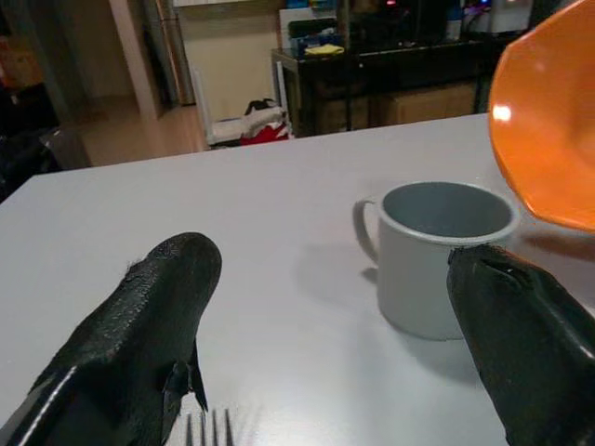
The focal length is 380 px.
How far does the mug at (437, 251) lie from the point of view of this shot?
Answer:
approx. 203 millimetres
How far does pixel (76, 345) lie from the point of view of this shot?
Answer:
approx. 61 millimetres
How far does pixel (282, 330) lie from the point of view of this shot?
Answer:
approx. 258 millimetres
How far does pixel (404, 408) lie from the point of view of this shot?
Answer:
approx. 202 millimetres
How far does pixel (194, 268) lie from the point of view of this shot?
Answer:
approx. 84 millimetres
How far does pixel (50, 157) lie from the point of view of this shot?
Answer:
approx. 1166 millimetres
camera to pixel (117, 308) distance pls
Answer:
approx. 65 millimetres
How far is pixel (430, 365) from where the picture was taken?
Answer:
approx. 224 millimetres
